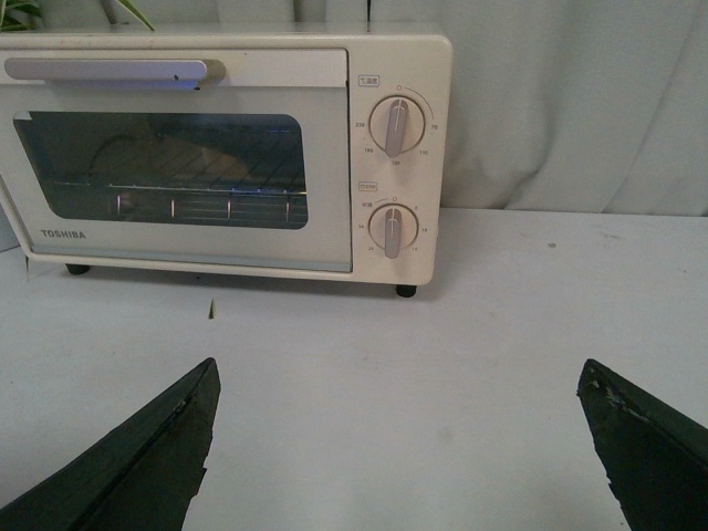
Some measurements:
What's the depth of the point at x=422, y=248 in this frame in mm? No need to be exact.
About 331 millimetres
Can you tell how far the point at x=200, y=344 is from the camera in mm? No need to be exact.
About 336 millimetres
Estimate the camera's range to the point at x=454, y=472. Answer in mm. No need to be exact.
About 243 millimetres
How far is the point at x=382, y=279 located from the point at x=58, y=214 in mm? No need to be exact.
About 277 millimetres
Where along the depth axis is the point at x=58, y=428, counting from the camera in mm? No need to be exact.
About 272 millimetres
